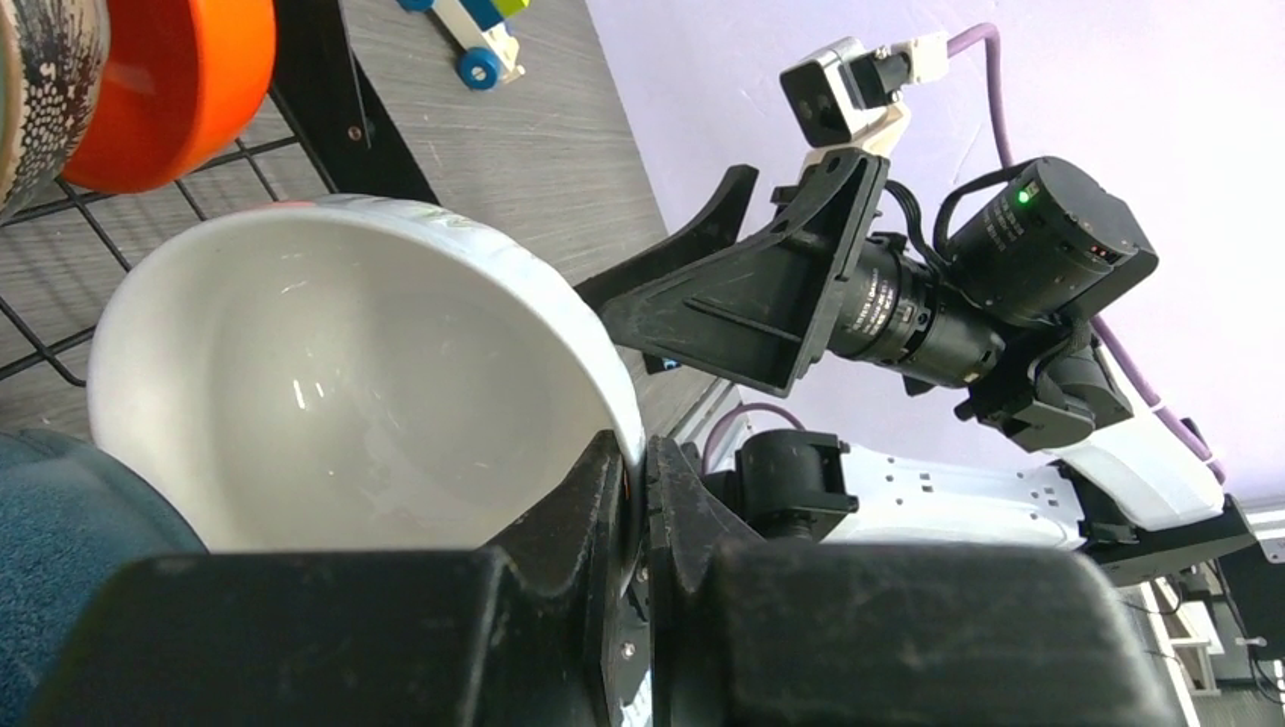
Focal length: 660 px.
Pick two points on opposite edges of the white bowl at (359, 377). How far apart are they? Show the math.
True size ≈ 11.5 cm
Opposite edges: (88, 376), (624, 368)
Size in the image = √((624 - 88)² + (376 - 368)²) = 536 px
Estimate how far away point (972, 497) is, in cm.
48.1
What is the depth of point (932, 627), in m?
0.032
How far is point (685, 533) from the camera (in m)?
0.085
